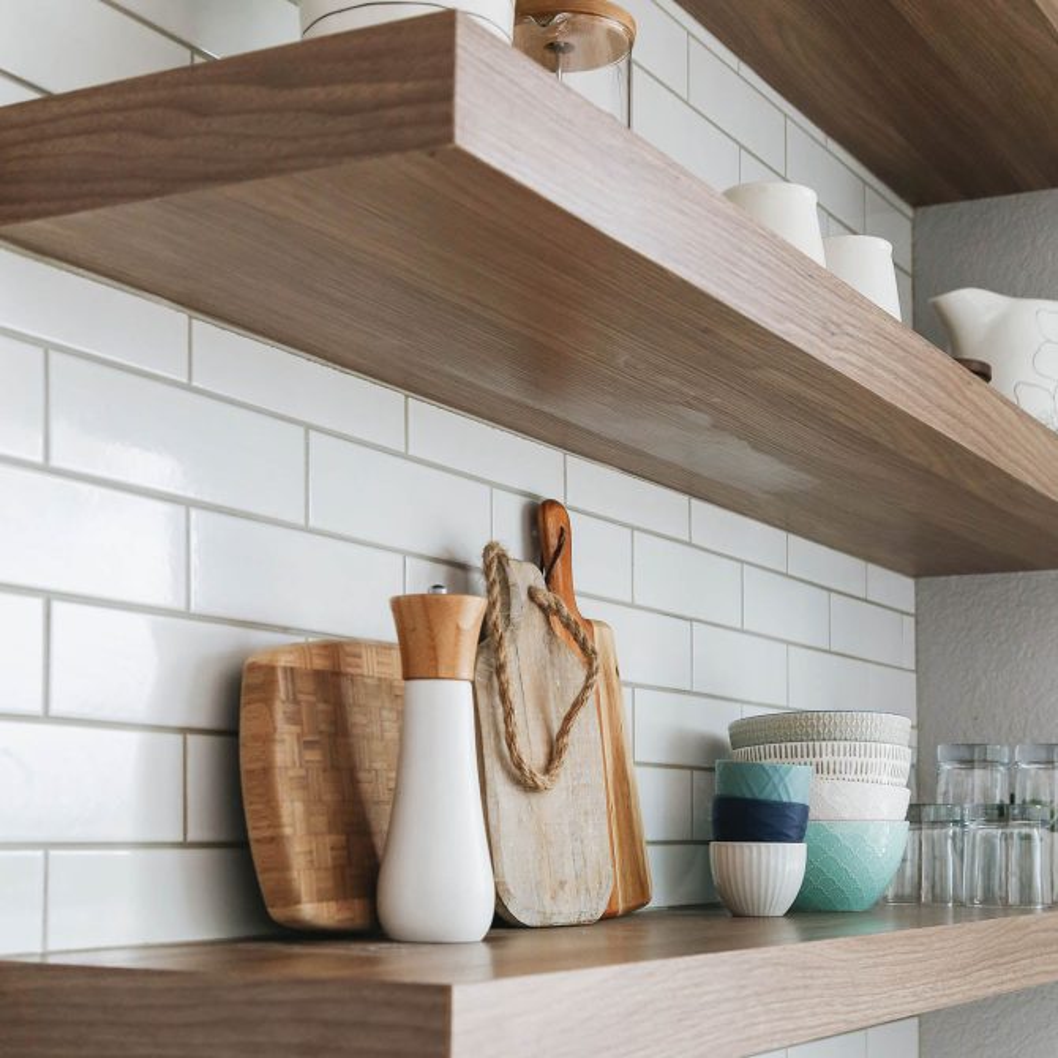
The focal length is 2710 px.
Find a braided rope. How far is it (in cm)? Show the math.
Pixel: (506, 684)
Opposite edges: (499, 545), (553, 785)
Size in pixels = √((553 − 499)² + (785 − 545)²) = 246 px
True size ≈ 20.1 cm
Depth = focal length × true size / size in pixels = 2710 × 20.1 / 246 = 221.4 cm
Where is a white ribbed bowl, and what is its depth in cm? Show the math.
Pixel: (839, 760)
Opposite edges: (731, 750), (910, 766)
Size in pixels = √((910 − 731)² + (766 − 750)²) = 180 px
True size ≈ 16.9 cm
Depth = focal length × true size / size in pixels = 2710 × 16.9 / 180 = 254.4 cm
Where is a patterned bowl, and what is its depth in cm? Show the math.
Pixel: (821, 728)
Opposite edges: (728, 730), (910, 727)
Size in pixels = √((910 − 728)² + (730 − 727)²) = 182 px
True size ≈ 17.3 cm
Depth = focal length × true size / size in pixels = 2710 × 17.3 / 182 = 257.6 cm
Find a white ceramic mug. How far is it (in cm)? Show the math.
Pixel: (784, 212)
Opposite edges: (739, 183), (821, 239)
Size in pixels = √((821 − 739)² + (239 − 183)²) = 99 px
True size ≈ 8.5 cm
Depth = focal length × true size / size in pixels = 2710 × 8.5 / 99 = 232.7 cm
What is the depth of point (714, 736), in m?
2.672
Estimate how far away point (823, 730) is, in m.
2.565
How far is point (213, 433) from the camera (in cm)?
201.6
